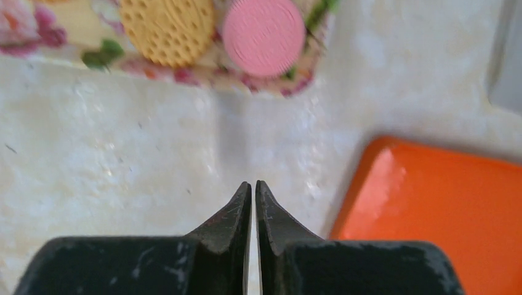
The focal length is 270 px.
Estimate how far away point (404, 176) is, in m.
0.188
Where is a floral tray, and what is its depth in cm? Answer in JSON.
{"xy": [66, 32], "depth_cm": 14.2}
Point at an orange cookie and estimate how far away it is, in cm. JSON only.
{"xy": [167, 24], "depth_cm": 13.5}
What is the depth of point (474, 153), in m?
0.187
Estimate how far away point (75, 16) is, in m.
0.139
